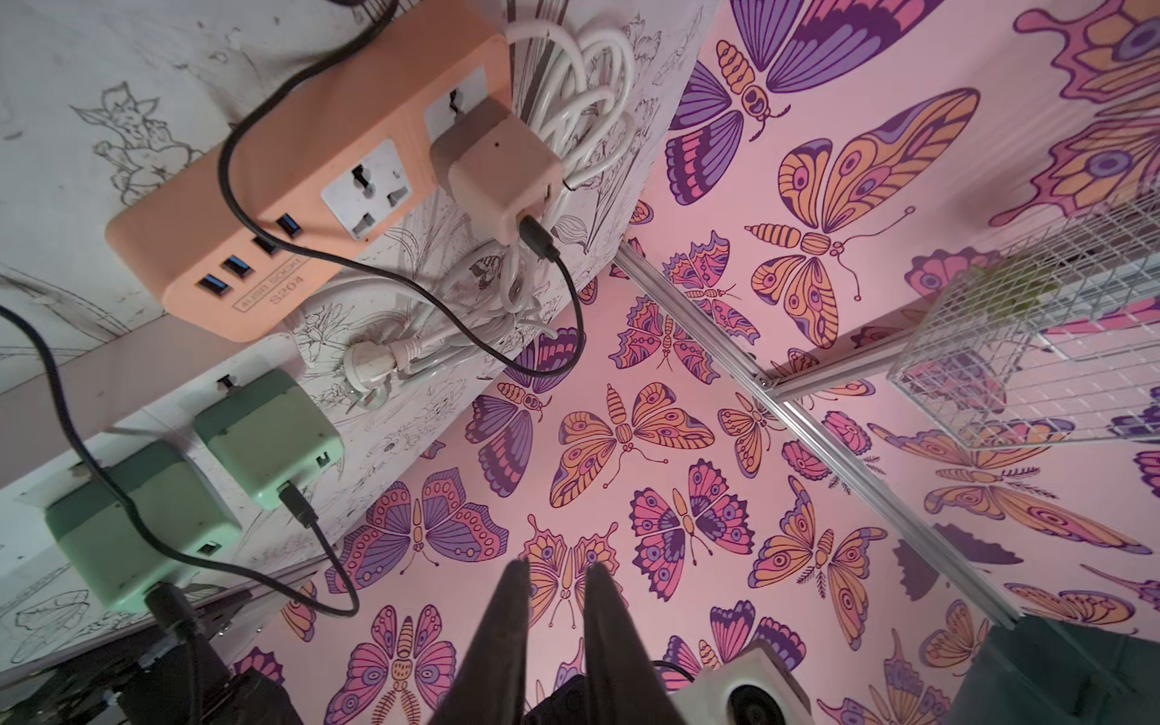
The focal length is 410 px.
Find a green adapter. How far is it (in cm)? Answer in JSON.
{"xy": [267, 431], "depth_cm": 18.1}
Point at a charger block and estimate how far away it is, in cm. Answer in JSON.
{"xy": [183, 509], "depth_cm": 16.0}
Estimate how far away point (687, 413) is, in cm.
78.2
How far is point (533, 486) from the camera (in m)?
0.727
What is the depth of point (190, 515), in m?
0.160
